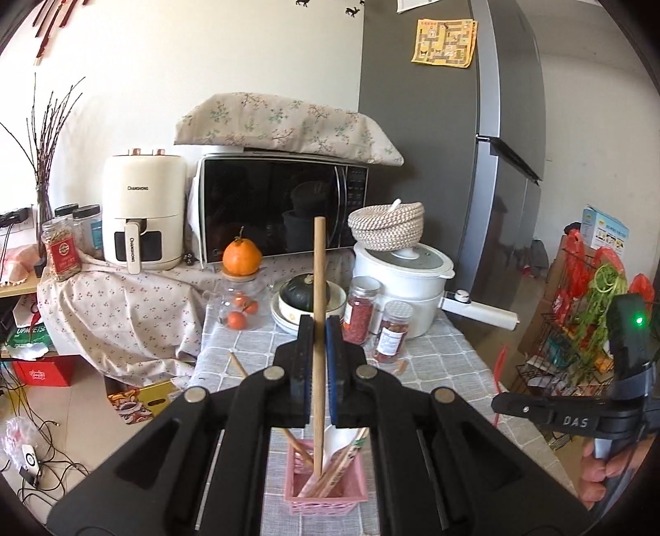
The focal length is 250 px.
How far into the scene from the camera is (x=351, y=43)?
0.793m

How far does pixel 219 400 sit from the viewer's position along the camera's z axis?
0.068 m

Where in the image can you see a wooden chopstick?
[318,289]

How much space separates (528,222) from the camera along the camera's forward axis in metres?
0.862

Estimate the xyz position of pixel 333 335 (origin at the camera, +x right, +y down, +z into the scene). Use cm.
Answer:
(0.6, 3.1, 9.8)

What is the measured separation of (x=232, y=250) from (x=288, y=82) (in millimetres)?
694

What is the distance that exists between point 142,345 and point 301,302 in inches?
16.65

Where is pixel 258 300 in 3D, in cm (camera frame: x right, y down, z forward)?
(-14.6, 10.0, 59.9)

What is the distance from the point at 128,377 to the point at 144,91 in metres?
0.853

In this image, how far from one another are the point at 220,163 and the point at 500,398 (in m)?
0.591

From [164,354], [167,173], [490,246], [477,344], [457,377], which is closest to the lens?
[457,377]

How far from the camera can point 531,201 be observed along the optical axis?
0.814 metres

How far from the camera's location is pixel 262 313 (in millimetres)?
588

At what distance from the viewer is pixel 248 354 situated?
1.496ft

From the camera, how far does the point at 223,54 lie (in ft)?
1.992

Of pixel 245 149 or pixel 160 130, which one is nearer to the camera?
pixel 245 149

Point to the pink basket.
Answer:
(350, 499)

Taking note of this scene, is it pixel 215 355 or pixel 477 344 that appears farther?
pixel 477 344

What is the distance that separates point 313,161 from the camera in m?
0.591
